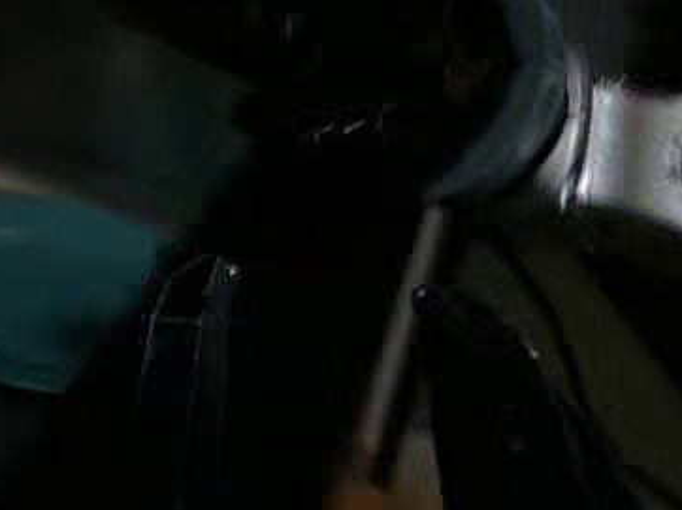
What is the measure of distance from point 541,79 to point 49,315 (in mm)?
364

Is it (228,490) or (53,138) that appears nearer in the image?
(228,490)

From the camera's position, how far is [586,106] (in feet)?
0.777

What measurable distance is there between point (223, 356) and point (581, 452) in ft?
0.125

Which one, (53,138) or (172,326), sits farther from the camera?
(53,138)

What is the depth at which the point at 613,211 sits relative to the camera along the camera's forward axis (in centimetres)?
24.2

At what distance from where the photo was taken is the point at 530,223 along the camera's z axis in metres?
0.248

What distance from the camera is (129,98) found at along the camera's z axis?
53.5cm

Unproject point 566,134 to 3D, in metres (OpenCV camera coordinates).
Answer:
(0.068, -0.037, 0.236)

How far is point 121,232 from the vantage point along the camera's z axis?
554 mm

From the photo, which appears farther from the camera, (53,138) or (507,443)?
(53,138)

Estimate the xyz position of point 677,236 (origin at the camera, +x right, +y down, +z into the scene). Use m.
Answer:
(0.103, -0.006, 0.244)

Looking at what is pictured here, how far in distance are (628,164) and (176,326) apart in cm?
19.1

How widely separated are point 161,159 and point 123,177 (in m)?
0.038

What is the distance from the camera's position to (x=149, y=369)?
80 mm

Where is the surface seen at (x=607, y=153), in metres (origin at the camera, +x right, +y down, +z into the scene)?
(0.082, -0.032, 0.240)

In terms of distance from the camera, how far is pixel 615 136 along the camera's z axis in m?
0.240

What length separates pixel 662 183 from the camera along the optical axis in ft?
0.790

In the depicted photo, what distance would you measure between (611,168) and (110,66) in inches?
15.49

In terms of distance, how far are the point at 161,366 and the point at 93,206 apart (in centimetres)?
52.8

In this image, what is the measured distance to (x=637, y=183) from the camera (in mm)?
241
